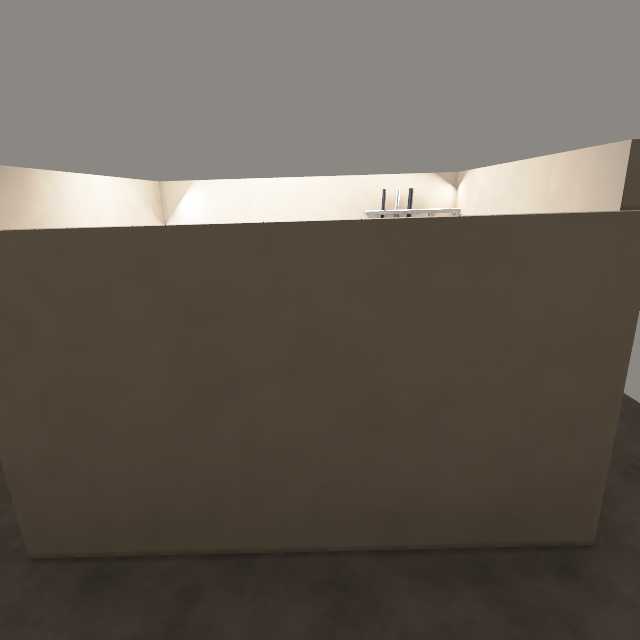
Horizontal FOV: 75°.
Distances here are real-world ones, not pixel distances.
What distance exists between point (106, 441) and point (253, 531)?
3.015ft

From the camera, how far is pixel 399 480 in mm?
2179

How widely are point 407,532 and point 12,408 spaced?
2151 millimetres

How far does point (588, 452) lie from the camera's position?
2130mm

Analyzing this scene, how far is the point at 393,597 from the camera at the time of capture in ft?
6.673

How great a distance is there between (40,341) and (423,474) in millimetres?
2008

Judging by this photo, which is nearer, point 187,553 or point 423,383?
point 423,383

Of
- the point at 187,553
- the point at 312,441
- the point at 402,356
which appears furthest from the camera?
the point at 187,553

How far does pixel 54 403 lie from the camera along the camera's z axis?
80.77 inches

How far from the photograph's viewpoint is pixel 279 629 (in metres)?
1.899

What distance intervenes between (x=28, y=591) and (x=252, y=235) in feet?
7.084

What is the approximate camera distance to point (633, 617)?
190.4 cm

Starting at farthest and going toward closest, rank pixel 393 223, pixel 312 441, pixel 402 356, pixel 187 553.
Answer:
1. pixel 187 553
2. pixel 312 441
3. pixel 402 356
4. pixel 393 223

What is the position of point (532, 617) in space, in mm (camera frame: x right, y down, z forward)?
(986, 1380, 1918)

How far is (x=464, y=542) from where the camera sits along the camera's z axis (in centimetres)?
229.3

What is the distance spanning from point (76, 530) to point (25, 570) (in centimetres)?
33.7

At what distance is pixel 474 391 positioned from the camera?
6.669ft

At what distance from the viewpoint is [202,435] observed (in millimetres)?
2102

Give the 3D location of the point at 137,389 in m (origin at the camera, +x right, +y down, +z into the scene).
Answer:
(-0.896, 0.341, 2.030)

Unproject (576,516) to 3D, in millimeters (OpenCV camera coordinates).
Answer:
(1392, 1066, 2243)

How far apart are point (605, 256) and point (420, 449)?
1246 millimetres

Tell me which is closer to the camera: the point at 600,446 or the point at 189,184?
the point at 600,446

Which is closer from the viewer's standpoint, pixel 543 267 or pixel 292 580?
pixel 543 267
